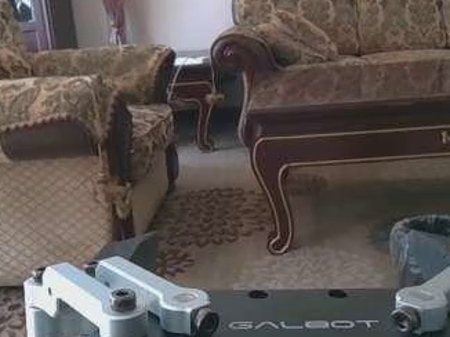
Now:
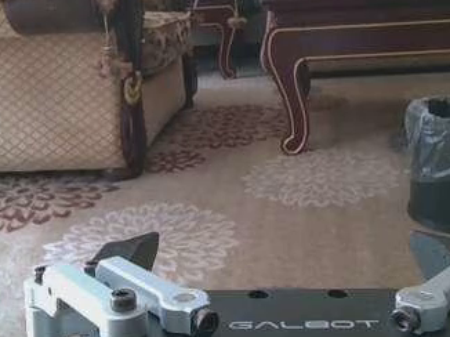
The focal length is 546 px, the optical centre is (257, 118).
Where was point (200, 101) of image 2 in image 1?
[182, 183]
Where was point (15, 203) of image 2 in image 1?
[9, 324]
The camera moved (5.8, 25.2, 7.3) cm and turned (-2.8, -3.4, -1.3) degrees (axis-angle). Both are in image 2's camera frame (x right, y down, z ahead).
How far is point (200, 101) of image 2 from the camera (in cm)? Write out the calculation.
Same point in image 1: (182, 183)
Lens distortion: small
Without the rotation = (182, 183) rotated by (2.8, 3.4, 1.3) degrees = (214, 154)
Shift in y = 154 - 101 = 53 px
Pixels from centre = 154 - 118 = 36 px
Depth = (focal length * move down - pixels from centre * move ahead) / shift = (546 * 25.2 - 36 * 7.3) / 53 = (13759.2 - 262.8) / 53 = 13496.4 / 53 = 254.6 cm
